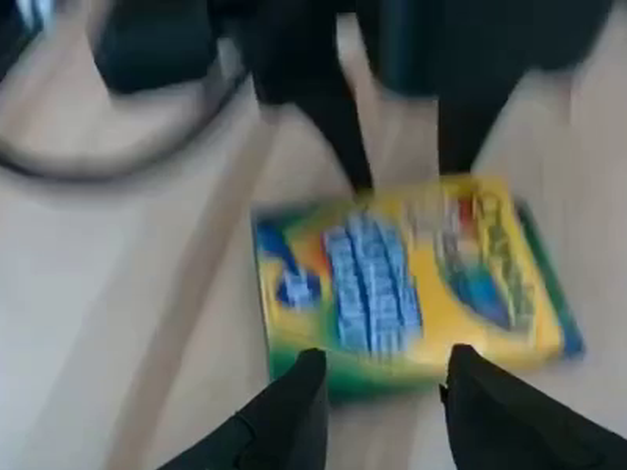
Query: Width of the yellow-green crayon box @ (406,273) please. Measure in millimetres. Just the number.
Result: 68
